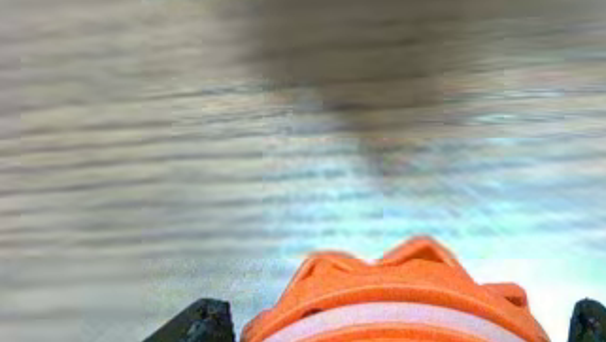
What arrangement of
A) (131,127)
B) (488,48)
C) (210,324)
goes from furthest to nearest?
(131,127) → (488,48) → (210,324)

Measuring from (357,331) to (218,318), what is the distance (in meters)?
0.027

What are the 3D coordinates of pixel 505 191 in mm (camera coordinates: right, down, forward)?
(51, 5, 150)

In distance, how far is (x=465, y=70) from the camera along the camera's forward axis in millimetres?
144

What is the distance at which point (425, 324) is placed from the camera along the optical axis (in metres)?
0.075

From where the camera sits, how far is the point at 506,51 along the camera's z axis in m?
0.141

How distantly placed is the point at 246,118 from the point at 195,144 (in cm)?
1.5

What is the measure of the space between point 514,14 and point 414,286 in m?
0.086

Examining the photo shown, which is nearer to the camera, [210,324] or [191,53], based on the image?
[210,324]

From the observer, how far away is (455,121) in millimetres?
148

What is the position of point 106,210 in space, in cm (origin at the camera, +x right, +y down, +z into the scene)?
(-5.1, 1.0, 17.2)

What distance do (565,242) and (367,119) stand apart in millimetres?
59

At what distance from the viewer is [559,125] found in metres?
0.143

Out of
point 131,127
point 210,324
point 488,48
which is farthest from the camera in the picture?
point 131,127

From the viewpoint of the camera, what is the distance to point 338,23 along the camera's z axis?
5.77 inches

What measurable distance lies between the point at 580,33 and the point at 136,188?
0.119 m

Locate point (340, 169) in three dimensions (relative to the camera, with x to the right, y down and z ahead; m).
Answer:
(0.010, -0.001, 0.157)

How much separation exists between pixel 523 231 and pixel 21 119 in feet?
0.436

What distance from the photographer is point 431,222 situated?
6.13 inches

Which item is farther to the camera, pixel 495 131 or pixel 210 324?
pixel 495 131

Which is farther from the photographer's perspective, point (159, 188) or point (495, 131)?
point (159, 188)

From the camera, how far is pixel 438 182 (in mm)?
153

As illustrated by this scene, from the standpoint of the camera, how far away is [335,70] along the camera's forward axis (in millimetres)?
150
